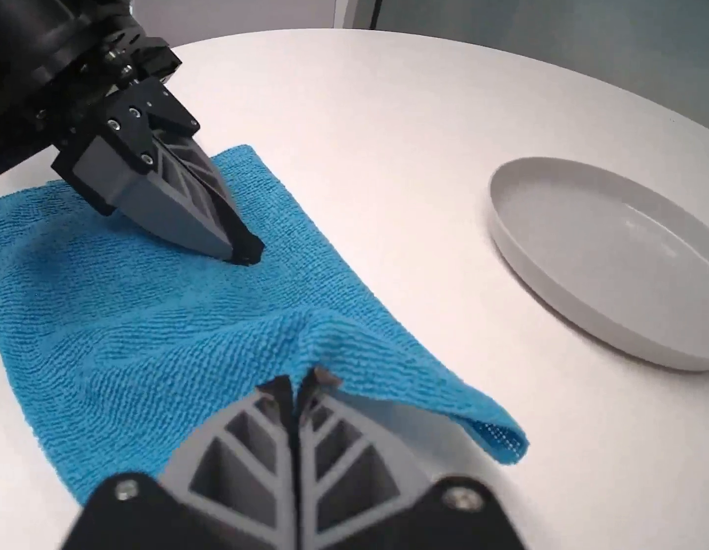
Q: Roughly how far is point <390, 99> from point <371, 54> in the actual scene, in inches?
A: Around 5.2 inches.
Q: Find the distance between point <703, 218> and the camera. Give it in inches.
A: Roughly 15.6 inches from the viewpoint.
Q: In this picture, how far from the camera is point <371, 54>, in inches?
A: Around 20.8 inches.
